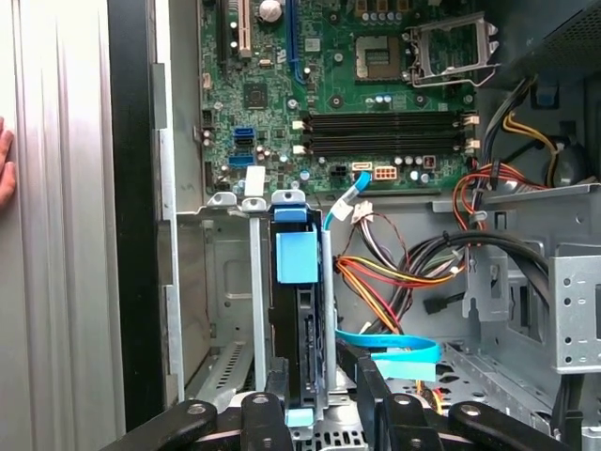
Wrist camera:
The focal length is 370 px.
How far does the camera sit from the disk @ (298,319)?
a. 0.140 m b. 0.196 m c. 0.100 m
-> b.
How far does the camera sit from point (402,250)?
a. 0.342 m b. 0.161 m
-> a.
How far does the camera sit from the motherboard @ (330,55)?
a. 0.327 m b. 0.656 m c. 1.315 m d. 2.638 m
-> a.
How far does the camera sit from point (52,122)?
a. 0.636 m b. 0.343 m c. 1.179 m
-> b.
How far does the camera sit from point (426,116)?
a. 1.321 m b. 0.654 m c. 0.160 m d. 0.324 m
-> d.
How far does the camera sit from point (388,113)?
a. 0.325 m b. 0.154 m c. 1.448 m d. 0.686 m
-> a.
